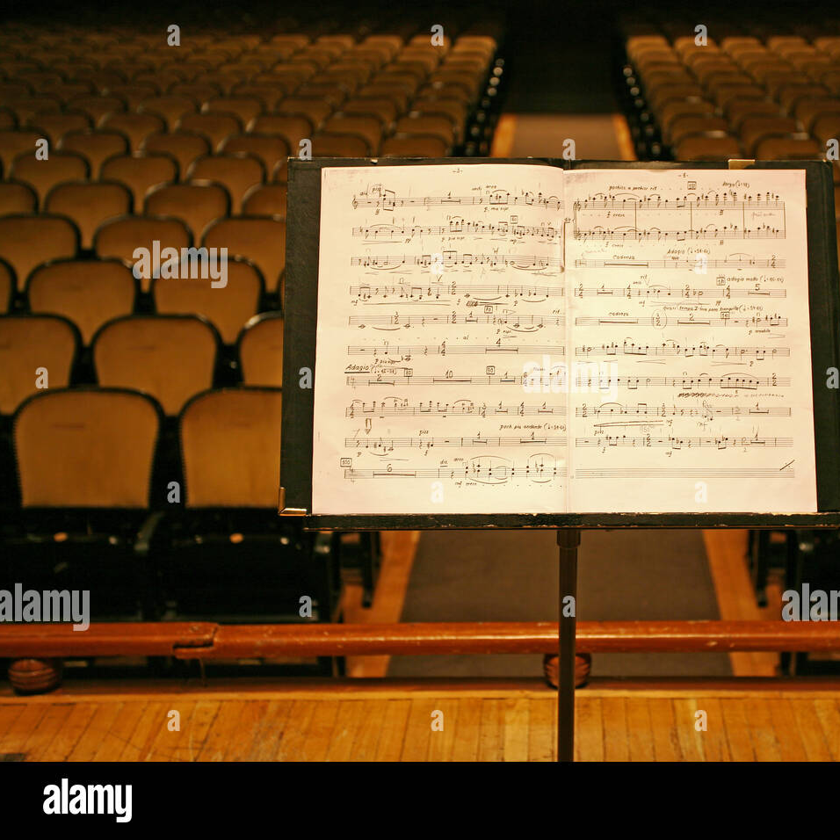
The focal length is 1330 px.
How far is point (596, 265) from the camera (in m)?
1.206
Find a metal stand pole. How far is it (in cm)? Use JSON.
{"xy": [566, 635], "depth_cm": 130.0}
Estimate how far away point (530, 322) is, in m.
1.202
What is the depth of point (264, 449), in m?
1.867
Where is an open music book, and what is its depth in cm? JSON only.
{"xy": [561, 342], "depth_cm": 120.3}
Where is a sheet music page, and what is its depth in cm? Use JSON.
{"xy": [439, 342], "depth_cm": 120.1}
